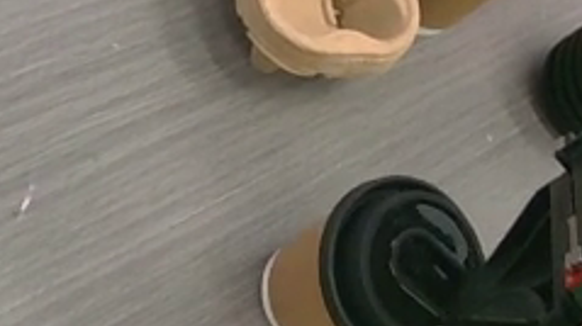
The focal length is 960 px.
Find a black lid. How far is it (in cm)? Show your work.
Pixel: (400, 246)
Edge pixels: (323, 252), (457, 287)
Size in pixels = √((457 − 323)² + (287 − 252)²) = 138 px
Physical size ≈ 6.4 cm
Depth = focal length × physical size ÷ size in pixels = 960 × 6.4 ÷ 138 = 44.5 cm
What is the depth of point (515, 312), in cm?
39.3
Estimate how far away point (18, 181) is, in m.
0.49
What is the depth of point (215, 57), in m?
0.56
